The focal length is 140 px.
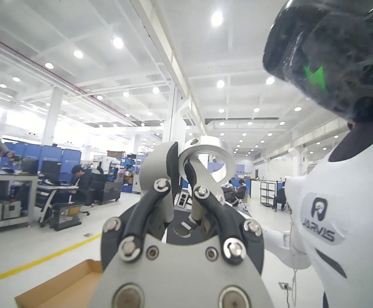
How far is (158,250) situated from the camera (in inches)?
2.41

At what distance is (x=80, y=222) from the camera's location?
2.726 metres

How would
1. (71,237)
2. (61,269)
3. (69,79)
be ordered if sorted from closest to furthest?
(61,269) < (71,237) < (69,79)

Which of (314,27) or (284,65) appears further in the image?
(284,65)

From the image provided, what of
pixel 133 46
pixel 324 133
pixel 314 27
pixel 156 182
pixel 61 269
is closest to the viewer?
pixel 156 182

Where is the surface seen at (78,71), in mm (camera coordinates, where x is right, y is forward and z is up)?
(-3463, 4420, 2814)

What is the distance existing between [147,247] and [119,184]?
16.714ft

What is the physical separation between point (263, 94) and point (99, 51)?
209.81 inches

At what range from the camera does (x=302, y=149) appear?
6.911 meters

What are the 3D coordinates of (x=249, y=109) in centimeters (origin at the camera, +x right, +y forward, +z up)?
(279.9, 575.3, 193.8)

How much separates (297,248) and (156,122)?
282.32 inches

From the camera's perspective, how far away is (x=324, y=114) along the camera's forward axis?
5185mm

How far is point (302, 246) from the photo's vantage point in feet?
1.415

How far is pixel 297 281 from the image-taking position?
1.576 metres

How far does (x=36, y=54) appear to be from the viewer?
3802 millimetres

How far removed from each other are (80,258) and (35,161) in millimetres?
2362

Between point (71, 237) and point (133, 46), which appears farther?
point (133, 46)

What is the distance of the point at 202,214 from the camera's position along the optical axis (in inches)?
3.37

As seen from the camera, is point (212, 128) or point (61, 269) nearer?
point (61, 269)

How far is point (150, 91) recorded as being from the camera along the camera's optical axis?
5.113 metres

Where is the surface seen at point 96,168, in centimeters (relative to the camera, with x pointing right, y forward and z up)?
(-257.8, 416.2, -37.6)

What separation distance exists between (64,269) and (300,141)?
920.5 centimetres

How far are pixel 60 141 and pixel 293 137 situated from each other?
1105.1cm
